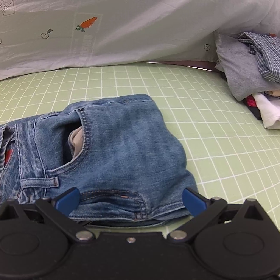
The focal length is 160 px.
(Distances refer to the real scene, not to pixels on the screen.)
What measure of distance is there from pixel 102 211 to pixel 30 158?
12.1cm

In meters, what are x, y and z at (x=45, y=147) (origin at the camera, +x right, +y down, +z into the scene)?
(-0.122, 0.008, 0.182)

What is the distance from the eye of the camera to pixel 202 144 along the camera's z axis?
29.7 cm

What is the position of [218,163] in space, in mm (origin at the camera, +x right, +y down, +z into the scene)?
(146, 42, 271)

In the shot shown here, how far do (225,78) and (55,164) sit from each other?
2.097ft

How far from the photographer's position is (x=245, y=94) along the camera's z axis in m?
0.404

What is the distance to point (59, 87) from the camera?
14.68 inches

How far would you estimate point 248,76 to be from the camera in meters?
0.371

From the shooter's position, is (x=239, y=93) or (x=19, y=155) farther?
(x=239, y=93)

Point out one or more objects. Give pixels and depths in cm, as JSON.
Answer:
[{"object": "green gridded counter", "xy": [226, 140], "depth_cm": 31.6}, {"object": "jeans", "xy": [112, 151], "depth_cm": 20.4}, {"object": "backdrop sheet", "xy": [129, 39], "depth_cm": 42.0}]

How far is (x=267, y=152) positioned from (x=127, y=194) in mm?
377

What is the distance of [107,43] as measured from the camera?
0.427 m

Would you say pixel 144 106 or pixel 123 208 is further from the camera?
pixel 144 106

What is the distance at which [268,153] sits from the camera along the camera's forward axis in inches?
12.26

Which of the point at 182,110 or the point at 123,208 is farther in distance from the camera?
the point at 182,110

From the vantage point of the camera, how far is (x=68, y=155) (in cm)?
19.1

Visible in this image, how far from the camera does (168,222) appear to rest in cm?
19.2

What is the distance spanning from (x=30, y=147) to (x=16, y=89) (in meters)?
0.333
